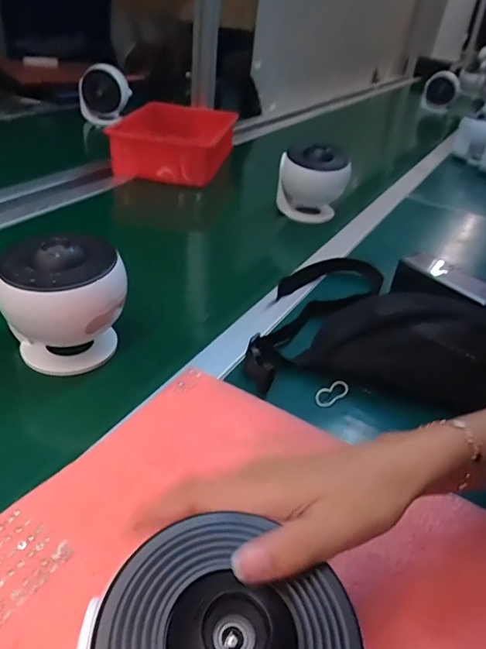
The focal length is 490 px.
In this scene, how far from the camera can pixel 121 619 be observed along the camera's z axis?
0.629 feet

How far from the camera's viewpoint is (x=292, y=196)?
33.83 inches

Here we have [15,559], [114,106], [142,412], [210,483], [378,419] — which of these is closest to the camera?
[210,483]

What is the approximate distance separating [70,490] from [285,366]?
22.8cm

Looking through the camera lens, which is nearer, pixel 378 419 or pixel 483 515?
pixel 483 515

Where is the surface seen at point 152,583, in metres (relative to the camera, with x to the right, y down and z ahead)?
(-0.037, 0.106, 0.202)

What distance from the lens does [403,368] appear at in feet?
1.593

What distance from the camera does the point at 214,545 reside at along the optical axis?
216 millimetres

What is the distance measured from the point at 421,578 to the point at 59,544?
24.1 centimetres

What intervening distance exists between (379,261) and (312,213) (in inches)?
5.76

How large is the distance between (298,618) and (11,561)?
20.5 centimetres

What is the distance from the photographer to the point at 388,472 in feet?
0.834

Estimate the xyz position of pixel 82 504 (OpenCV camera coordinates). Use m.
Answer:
(-0.113, 0.126, 0.346)

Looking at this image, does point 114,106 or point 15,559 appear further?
point 114,106

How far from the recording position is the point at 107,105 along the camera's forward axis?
131.2 centimetres

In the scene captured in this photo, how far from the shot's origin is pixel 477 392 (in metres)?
0.481

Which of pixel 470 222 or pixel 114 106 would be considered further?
pixel 114 106

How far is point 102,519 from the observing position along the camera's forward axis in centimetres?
33.8

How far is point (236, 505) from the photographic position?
24.3 cm

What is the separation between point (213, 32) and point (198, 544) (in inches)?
47.86

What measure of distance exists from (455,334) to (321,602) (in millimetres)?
335

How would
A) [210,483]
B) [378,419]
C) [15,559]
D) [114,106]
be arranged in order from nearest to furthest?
[210,483] < [15,559] < [378,419] < [114,106]

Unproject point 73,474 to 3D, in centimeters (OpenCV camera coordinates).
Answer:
(-12.7, 11.2, 36.7)
